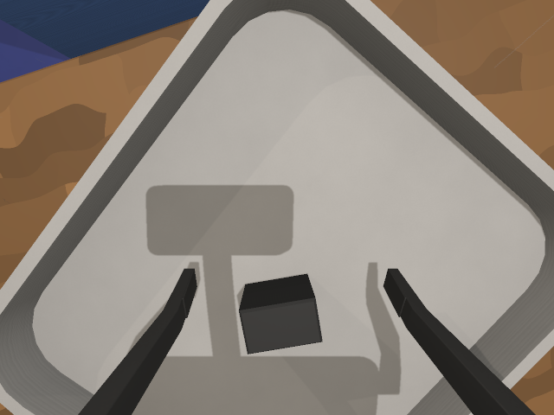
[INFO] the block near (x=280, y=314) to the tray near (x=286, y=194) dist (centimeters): 7.1
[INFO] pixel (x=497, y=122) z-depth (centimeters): 14.3
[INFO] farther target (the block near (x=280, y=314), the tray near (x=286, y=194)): tray
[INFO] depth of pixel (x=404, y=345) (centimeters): 18.9
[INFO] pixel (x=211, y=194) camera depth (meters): 0.174
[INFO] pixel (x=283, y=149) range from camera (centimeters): 17.1
